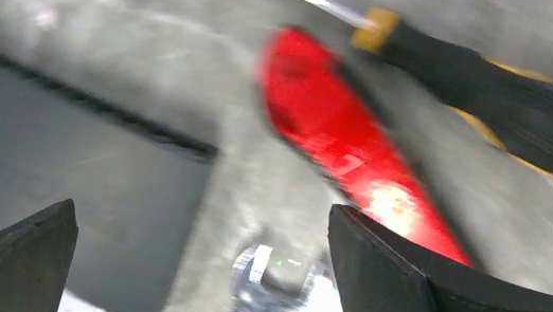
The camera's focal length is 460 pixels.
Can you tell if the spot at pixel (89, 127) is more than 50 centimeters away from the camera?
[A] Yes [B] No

[B]

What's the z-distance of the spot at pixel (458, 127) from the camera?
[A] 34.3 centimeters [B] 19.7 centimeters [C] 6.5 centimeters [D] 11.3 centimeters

[B]

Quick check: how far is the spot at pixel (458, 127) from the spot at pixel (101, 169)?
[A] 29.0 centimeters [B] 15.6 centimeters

[B]

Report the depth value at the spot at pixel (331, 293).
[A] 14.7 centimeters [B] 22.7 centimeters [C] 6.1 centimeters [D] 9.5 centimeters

[B]

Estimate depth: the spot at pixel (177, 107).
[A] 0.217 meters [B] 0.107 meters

[A]

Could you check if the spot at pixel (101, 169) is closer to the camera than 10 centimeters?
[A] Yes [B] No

[B]

